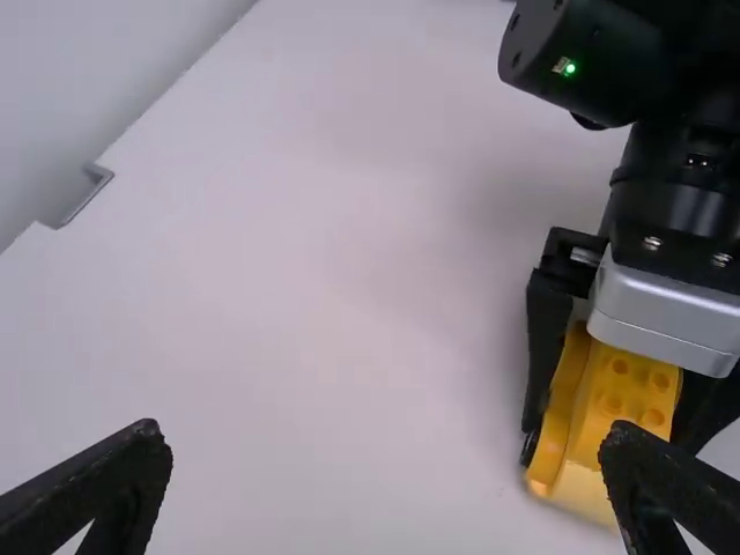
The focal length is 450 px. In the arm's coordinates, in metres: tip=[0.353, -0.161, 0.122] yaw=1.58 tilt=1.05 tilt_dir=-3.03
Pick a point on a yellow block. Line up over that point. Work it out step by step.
Yellow block: at (605, 384)
Where the gripper would land: (434, 520)
Gap right in the image ≈ 0.080 m
Gap up in the image ≈ 0.046 m
Image right, in the arm's axes = (cos(yaw), sin(yaw)) = (cos(1.58), sin(1.58)) = (-0.009, 1.000)
Image up, in the arm's axes = (-sin(yaw), cos(yaw)) = (-1.000, -0.009)
Move = gap right × image right + gap up × image up = 0.080 × (-0.009, 1.000) + 0.046 × (-1.000, -0.009) = (-0.047, 0.080) m
Goal = tip + move = (0.353, -0.161) + (-0.047, 0.080) = (0.306, -0.081) m
Length of the move = √((-0.047)² + 0.080²) = 0.093 m
Already lined up (within 0.02 m)? 0.093 ≥ 0.02, so no
